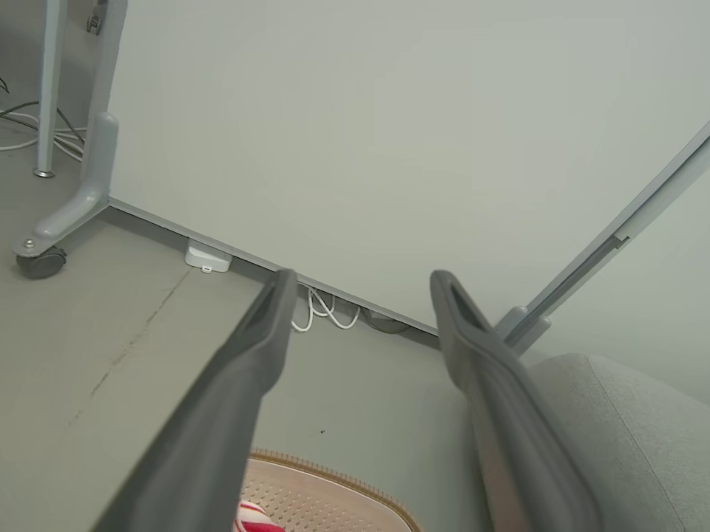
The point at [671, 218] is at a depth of 0.699 meters.
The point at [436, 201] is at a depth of 0.705 meters.
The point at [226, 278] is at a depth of 0.818 meters.
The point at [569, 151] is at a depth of 0.637 meters.
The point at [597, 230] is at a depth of 0.730 meters.
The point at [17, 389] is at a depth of 0.487 meters.
